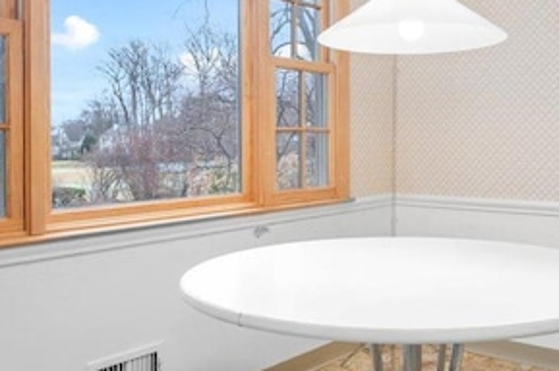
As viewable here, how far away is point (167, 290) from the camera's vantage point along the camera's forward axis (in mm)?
2786

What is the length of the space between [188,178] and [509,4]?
1931 mm

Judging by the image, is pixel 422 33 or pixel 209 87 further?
pixel 209 87

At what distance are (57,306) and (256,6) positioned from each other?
1.60m

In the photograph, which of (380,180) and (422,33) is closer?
(422,33)

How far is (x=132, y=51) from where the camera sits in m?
2.84

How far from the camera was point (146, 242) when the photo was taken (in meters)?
2.70

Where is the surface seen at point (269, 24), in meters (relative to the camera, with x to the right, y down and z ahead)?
(-0.04, -0.81, 3.21)

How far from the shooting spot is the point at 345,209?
359cm

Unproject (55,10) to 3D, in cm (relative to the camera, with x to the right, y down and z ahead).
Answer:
(-83, -67, 259)

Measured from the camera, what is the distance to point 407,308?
1.46 metres

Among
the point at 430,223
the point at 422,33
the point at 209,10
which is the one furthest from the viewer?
the point at 430,223

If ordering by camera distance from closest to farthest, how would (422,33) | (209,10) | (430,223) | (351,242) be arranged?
(422,33)
(351,242)
(209,10)
(430,223)

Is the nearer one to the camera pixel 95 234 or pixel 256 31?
pixel 95 234

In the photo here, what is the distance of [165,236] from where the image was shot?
2767mm

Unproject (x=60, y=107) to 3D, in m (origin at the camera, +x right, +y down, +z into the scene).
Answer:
(-0.80, -0.30, 2.61)

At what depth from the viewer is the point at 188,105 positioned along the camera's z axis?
9.95ft

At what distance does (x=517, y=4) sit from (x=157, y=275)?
7.48 ft

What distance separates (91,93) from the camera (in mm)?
2710

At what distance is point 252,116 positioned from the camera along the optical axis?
3199mm

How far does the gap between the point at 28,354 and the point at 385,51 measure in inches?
61.8

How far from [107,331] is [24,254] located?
0.44m

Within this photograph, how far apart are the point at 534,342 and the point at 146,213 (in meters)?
2.09
